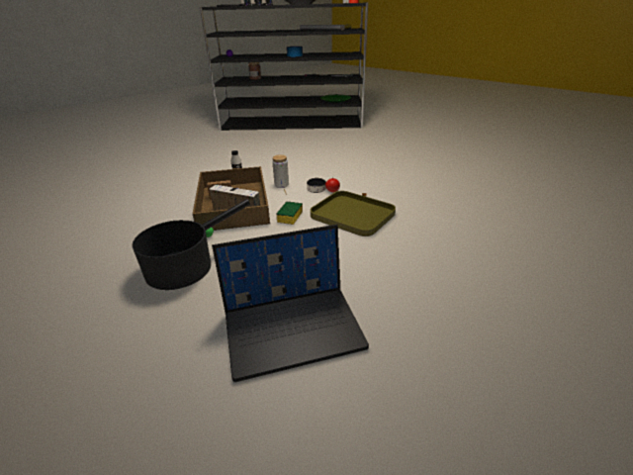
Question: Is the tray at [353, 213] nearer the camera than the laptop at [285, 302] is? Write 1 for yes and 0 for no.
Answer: 0

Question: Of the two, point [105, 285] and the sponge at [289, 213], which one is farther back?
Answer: the sponge at [289, 213]

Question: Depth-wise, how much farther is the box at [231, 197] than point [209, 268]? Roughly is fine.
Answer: 25cm

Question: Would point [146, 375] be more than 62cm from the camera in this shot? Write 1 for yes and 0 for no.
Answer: 1

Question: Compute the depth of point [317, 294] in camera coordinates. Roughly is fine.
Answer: 99cm

